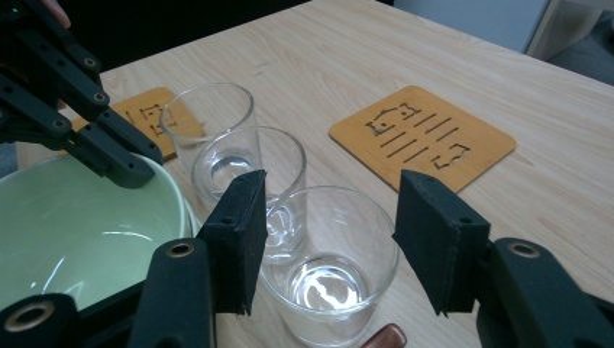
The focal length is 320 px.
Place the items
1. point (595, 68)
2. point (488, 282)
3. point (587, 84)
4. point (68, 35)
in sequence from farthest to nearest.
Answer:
point (595, 68), point (587, 84), point (68, 35), point (488, 282)

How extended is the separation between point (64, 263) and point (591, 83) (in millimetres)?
551

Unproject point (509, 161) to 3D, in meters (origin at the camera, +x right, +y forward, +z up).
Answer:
(0.193, 0.297, 0.011)

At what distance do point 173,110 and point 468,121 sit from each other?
0.294 metres

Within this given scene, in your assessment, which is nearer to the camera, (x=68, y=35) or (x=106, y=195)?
(x=68, y=35)

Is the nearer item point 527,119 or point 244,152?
point 244,152

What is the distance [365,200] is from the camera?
17.6cm

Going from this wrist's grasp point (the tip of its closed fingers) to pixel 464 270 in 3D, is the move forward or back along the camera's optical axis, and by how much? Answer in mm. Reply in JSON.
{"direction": "back", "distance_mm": 38}

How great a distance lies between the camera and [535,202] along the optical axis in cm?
26.5

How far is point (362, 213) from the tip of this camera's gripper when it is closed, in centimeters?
7.9

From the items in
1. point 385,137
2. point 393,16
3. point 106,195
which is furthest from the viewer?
point 393,16

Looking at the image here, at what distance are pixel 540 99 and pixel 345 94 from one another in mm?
223

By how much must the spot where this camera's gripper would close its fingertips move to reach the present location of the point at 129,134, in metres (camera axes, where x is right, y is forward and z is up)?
(-0.109, 0.066, 0.029)

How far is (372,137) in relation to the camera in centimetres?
32.9

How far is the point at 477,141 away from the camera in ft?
1.034

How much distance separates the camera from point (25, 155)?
0.357 meters

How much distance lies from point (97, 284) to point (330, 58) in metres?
0.384

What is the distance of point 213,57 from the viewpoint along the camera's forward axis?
0.481 m

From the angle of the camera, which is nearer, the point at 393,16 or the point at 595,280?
the point at 595,280

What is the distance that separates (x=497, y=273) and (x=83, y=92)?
203mm

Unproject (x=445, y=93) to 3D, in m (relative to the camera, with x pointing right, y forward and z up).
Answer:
(0.168, 0.378, 0.097)

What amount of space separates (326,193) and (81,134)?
13.3 cm

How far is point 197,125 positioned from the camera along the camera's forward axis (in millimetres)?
279

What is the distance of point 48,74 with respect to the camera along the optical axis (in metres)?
0.165

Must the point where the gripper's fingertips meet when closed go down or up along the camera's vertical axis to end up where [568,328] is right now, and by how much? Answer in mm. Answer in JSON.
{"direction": "down", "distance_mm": 17}

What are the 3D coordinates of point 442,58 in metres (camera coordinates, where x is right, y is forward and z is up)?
(0.188, 0.430, 0.158)

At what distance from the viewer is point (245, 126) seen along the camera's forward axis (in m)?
0.228
